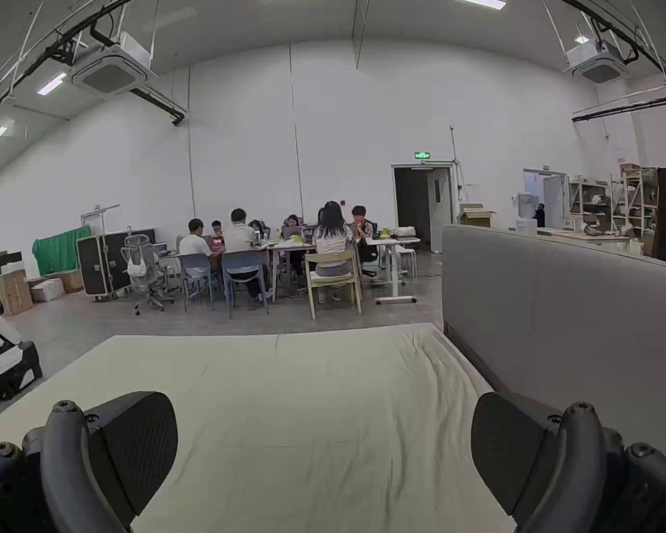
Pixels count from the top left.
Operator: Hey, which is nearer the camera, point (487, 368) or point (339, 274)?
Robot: Point (487, 368).
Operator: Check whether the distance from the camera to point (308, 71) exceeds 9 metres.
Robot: No.
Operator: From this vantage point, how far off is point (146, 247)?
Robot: 3.27 metres.
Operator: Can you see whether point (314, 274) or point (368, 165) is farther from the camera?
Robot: Point (368, 165).
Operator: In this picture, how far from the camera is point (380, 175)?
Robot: 5.95 metres.
